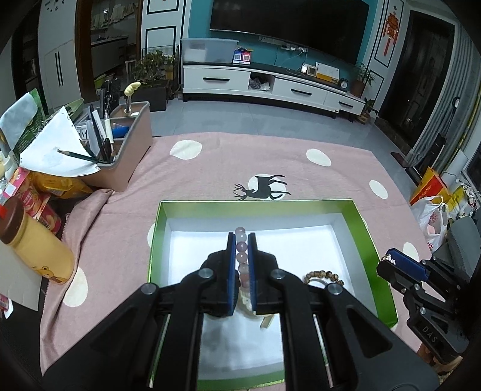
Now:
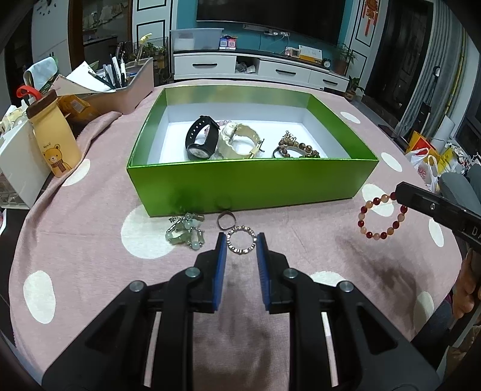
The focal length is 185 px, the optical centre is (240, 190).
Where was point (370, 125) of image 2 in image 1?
[396, 197]
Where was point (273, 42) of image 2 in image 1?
[290, 58]
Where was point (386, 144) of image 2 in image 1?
[408, 225]
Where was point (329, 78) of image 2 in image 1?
[345, 100]
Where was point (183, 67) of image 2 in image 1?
[193, 79]
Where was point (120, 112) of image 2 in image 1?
[110, 189]
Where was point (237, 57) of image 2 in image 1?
[252, 73]
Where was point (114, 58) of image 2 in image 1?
[96, 114]
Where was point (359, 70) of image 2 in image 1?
[375, 92]
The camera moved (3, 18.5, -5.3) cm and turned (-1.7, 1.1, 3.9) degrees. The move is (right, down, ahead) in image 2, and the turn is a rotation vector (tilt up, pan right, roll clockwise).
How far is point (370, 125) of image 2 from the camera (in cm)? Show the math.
Match in image 1: (396, 197)
Lens distortion: too large to triangulate
Estimated depth ≈ 46.0 cm
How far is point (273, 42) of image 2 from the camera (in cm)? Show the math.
Match in image 1: (290, 58)
Lens distortion: too large to triangulate
Estimated depth ≈ 158.9 cm
